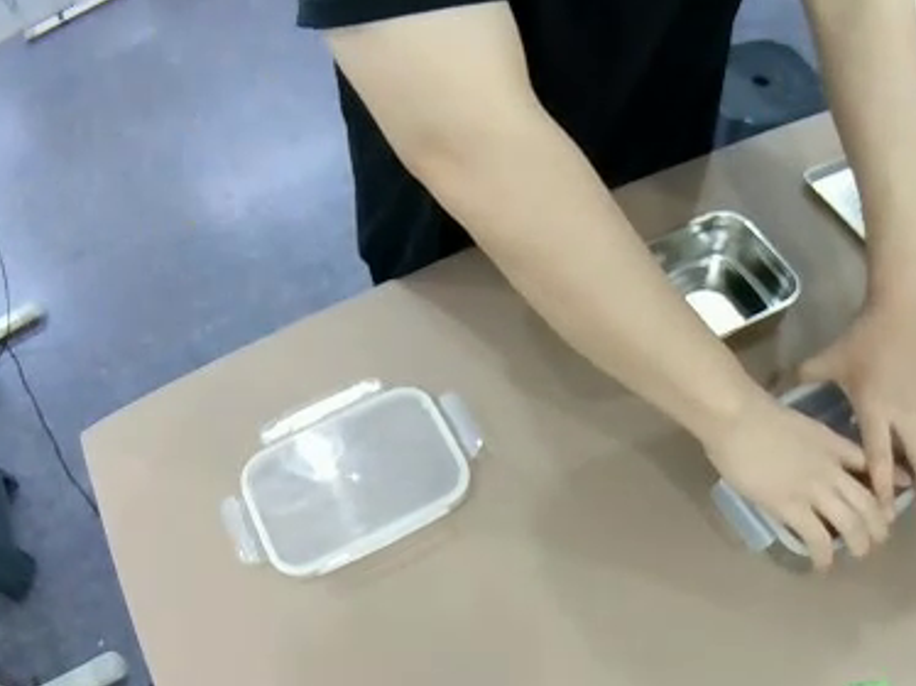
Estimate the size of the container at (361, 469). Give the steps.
Actual span: about 23.5 cm
Edges: (232, 533), (468, 415)
Span in pixels = sqrt((468 - 232)^2 + (533 - 415)^2) = 264 px
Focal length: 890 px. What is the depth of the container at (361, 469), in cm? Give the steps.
Distance = focal length * actual span / span in pixels = 890 * 23.5 / 264 = 79.2 cm
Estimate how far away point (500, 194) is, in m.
0.558
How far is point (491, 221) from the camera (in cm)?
57.3
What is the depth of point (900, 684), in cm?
67.9
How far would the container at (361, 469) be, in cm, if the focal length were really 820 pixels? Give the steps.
Distance = focal length * actual span / span in pixels = 820 * 23.5 / 264 = 73.0 cm
